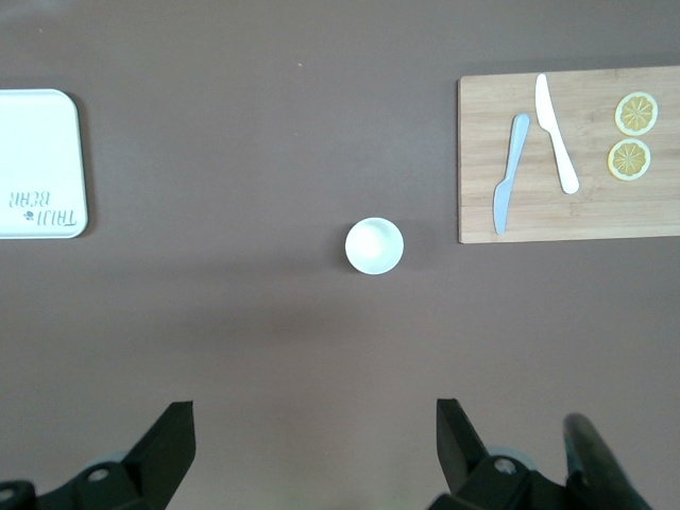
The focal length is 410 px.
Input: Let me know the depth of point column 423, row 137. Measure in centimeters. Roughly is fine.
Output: Somewhere near 60 centimeters.
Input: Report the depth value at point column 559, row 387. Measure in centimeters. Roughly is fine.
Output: Its depth is about 65 centimeters.
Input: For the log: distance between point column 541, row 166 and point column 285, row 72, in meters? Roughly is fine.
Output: Around 0.40 meters, point to point.
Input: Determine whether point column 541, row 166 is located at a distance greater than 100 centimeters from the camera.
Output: No
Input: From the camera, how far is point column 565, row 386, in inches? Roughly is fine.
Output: Close to 26 inches.
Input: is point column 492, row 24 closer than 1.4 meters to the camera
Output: Yes
